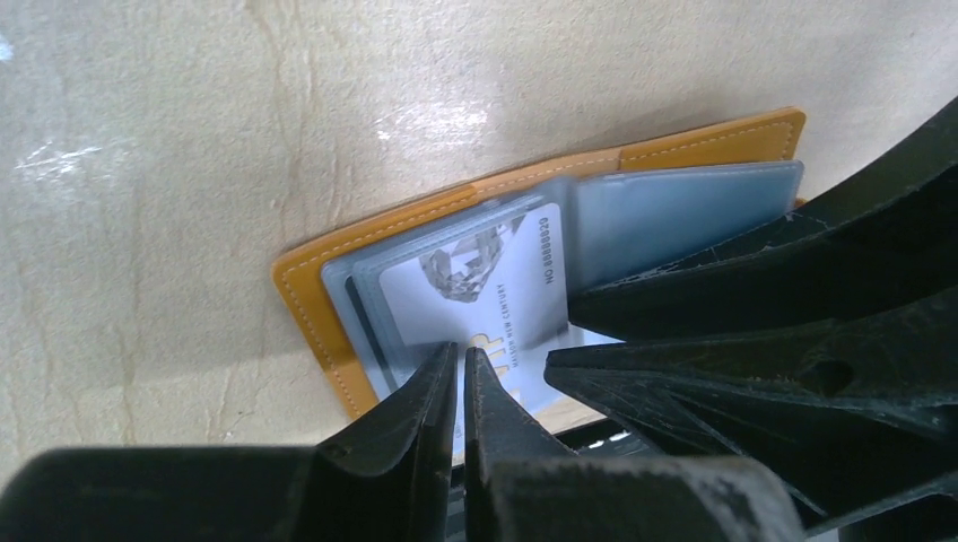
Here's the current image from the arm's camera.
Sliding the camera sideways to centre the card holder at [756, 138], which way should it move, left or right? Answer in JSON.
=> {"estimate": "right"}
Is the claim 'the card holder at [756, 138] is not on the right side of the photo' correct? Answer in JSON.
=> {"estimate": "no"}
